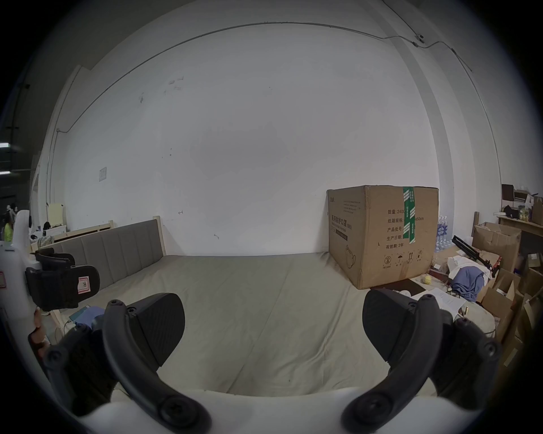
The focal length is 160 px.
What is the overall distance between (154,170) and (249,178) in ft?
3.247

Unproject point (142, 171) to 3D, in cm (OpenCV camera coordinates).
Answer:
(-132.2, -47.0, 127.4)

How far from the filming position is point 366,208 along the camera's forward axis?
0.618 meters

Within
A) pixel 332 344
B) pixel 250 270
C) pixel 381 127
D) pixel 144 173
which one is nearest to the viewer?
pixel 332 344

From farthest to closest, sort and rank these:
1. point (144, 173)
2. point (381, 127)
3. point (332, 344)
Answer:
point (144, 173) → point (381, 127) → point (332, 344)

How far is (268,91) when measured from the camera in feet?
3.724

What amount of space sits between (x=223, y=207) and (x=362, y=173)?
1187 mm

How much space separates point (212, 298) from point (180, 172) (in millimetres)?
1116

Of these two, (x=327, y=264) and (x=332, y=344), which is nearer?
(x=332, y=344)

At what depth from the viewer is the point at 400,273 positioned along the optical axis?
63.4cm

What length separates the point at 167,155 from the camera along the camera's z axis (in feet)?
4.091

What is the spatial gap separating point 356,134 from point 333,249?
0.977 meters

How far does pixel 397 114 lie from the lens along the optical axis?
104.3cm

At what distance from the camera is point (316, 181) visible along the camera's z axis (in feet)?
3.990

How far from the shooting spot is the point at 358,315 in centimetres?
48.7

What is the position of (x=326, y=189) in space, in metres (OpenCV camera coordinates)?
(0.440, -0.219, 1.218)

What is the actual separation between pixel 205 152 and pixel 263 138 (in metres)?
0.506

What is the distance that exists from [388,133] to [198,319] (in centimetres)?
189.1

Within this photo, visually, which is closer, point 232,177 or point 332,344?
point 332,344

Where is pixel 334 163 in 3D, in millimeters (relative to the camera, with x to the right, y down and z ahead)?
(511, -433, 1185)

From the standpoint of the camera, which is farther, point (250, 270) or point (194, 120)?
point (194, 120)

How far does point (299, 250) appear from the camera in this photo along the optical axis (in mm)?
1287

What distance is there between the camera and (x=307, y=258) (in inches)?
45.17
